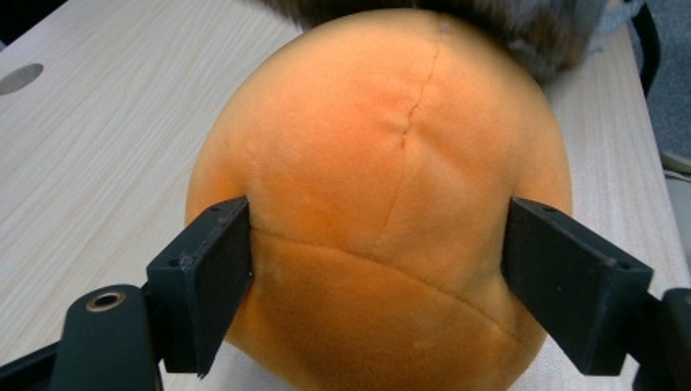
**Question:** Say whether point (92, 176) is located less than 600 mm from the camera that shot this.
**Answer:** Yes.

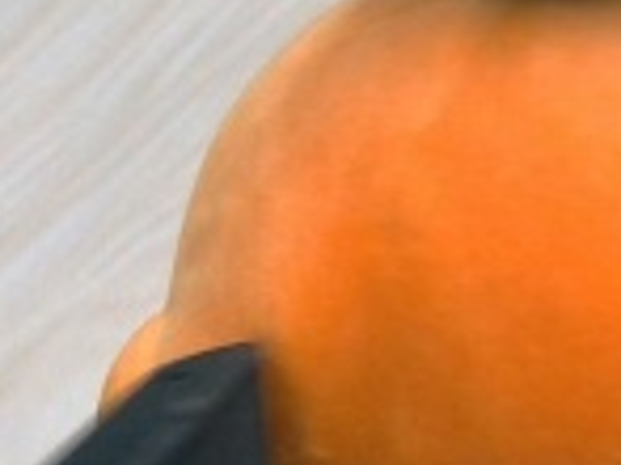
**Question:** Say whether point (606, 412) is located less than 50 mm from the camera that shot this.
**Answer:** No.

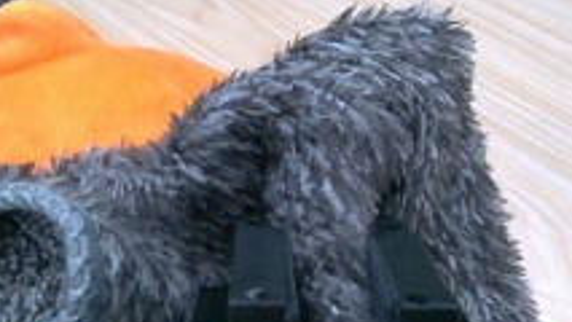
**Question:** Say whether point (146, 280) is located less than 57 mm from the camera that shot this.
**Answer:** No.

